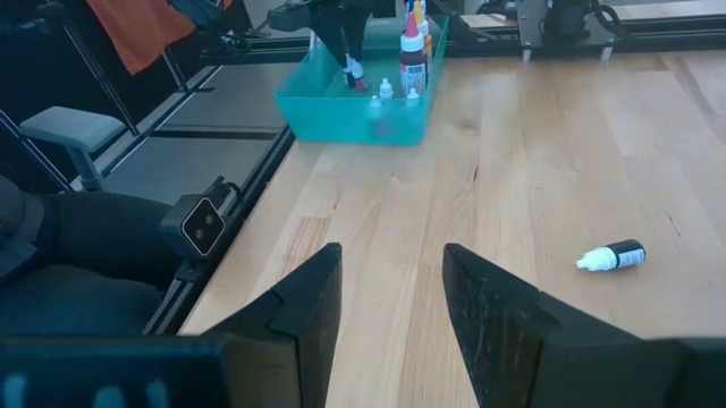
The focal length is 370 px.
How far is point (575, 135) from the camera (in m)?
0.41
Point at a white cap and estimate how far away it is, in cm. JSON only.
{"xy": [387, 84], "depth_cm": 46.6}
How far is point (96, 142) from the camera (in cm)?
71.2
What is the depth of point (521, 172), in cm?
38.2
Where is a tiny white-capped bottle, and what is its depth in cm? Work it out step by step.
Position in the image: (621, 254)
Opposite edges: (578, 265), (644, 249)
Size in pixels = √((644 − 578)² + (265 − 249)²) = 68 px
Actual size ≈ 5.0 cm
Depth = focal length × actual size ÷ size in pixels = 370 × 5.0 ÷ 68 = 27.2 cm
